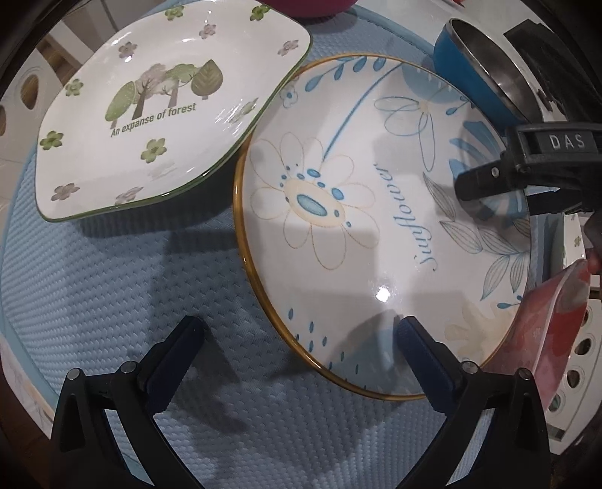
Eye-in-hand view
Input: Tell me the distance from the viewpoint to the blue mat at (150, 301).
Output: 8.6 cm
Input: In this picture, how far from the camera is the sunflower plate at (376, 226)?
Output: 9.6 cm
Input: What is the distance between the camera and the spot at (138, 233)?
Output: 8.8 cm
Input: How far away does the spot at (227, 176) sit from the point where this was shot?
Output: 9.4 cm
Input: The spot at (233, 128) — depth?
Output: 7.0 cm
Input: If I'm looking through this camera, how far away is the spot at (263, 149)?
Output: 7.6 cm
